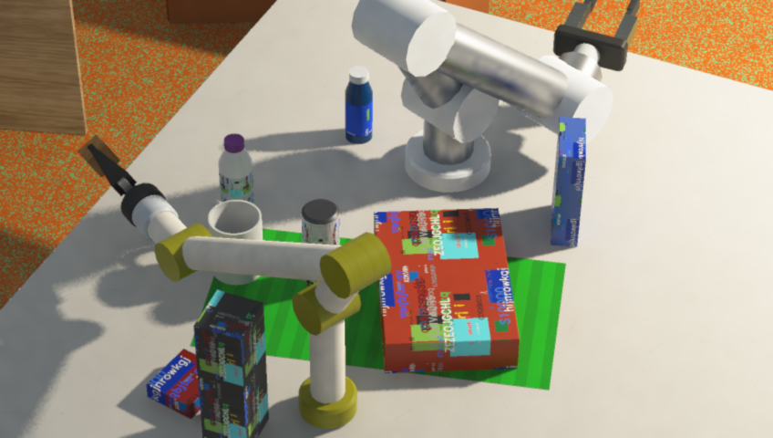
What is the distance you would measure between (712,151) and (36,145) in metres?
1.568

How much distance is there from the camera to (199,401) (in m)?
2.510

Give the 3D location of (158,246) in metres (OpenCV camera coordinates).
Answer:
(-0.312, 0.038, 2.571)

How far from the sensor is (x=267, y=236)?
278.6cm

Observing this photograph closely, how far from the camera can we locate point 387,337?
2.550 meters

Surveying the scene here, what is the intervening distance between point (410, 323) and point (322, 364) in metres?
0.181

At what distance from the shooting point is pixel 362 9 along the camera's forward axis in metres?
2.635

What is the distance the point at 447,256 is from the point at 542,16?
1.703 metres

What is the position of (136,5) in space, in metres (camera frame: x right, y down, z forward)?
(-0.570, -0.487, 4.295)

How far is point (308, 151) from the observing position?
115.61 inches

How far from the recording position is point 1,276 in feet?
11.850

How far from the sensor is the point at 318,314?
235.7 cm

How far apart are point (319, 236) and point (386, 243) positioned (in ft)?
0.374

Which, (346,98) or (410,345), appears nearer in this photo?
(410,345)

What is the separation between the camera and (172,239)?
256.2cm

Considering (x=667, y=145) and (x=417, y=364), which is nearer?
(x=417, y=364)

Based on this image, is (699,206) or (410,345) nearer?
(410,345)
